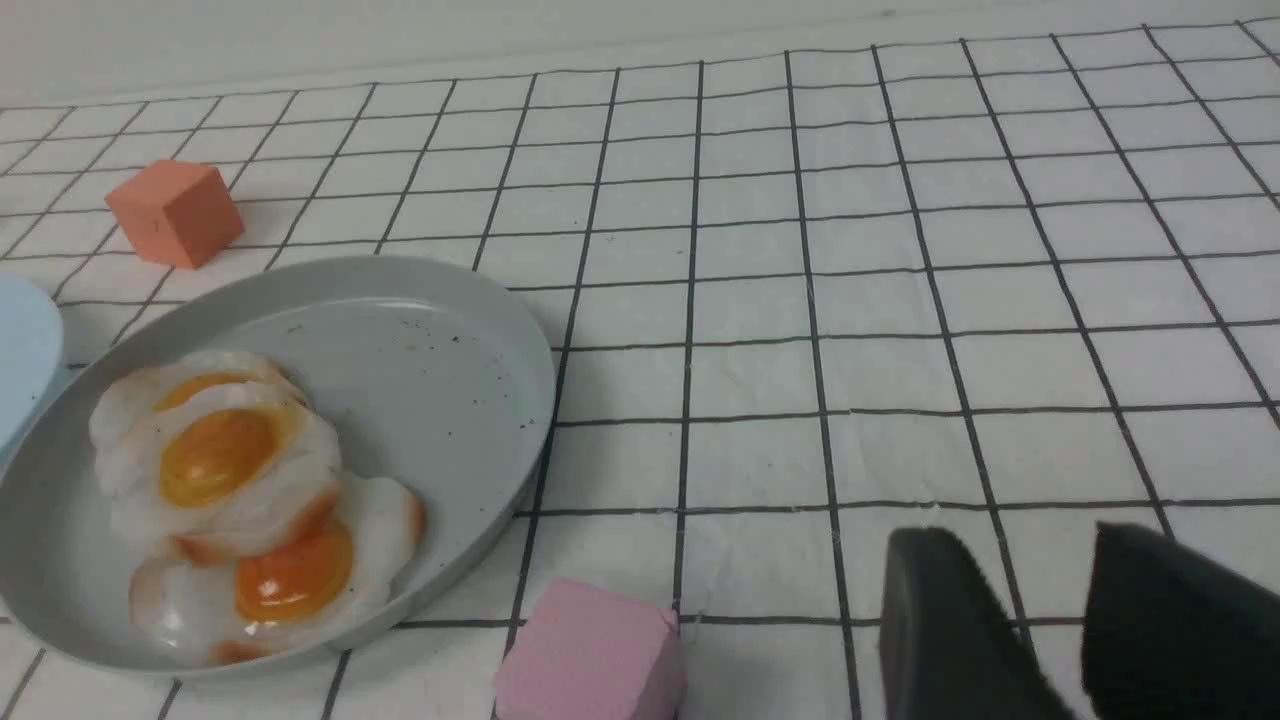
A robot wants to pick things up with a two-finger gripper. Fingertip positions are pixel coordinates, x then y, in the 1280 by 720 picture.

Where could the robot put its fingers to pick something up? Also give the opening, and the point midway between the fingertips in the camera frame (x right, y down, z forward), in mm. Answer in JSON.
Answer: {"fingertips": [[125, 277], [231, 184]], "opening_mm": 75, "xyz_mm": [-224, -69, 428]}

